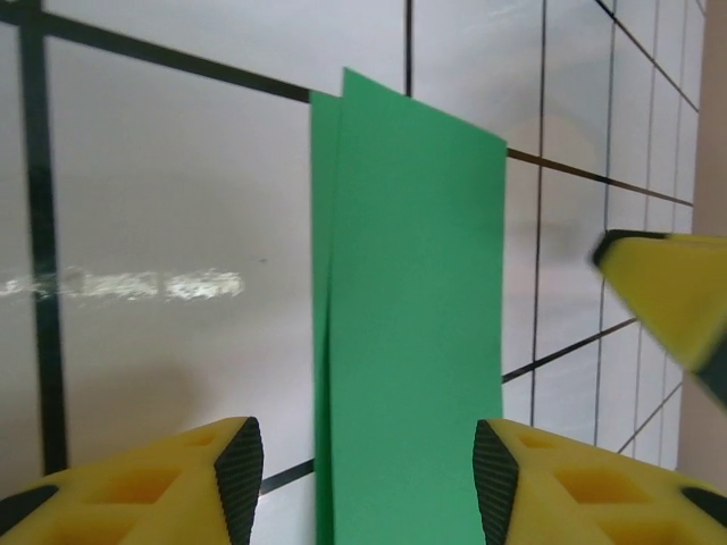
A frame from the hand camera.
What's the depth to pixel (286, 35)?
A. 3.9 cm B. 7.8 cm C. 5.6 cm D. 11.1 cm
D

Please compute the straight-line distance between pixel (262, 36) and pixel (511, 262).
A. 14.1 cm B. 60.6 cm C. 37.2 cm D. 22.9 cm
A

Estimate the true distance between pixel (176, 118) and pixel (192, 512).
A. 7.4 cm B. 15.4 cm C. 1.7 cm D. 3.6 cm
A

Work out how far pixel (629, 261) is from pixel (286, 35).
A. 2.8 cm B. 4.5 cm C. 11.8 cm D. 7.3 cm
C

